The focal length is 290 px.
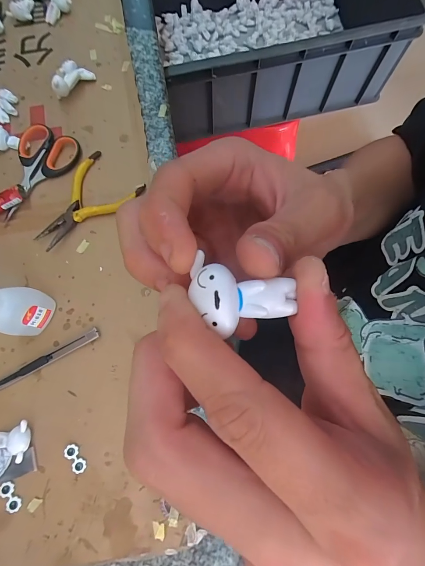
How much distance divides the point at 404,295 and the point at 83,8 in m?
0.523

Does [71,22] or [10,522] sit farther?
[71,22]

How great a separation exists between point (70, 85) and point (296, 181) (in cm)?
35.1

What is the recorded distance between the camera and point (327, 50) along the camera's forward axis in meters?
0.484

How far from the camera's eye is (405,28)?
0.472 meters

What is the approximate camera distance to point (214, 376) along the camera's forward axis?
0.246ft

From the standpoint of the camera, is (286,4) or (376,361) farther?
(286,4)

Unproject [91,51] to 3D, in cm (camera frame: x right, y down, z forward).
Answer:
(-15.6, -30.0, 37.4)

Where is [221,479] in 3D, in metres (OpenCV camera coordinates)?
(0.002, 0.051, 0.075)

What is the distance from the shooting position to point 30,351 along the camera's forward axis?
293mm

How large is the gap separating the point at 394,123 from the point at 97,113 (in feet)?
5.106

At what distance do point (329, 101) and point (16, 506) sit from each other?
2.596 feet

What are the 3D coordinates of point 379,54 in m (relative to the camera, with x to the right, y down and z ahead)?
(0.293, -0.402, 0.508)

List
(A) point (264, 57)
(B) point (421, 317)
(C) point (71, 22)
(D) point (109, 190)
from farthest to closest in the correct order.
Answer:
(A) point (264, 57), (C) point (71, 22), (D) point (109, 190), (B) point (421, 317)

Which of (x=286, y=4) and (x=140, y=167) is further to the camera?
(x=286, y=4)

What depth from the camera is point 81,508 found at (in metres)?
0.260

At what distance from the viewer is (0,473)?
263 millimetres

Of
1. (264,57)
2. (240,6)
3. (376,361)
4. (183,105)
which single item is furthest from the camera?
(240,6)

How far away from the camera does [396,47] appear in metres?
0.504

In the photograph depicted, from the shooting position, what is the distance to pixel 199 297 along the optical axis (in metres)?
0.088

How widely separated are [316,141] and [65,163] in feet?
4.592

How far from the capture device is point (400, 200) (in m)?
0.266

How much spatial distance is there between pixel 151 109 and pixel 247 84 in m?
0.246
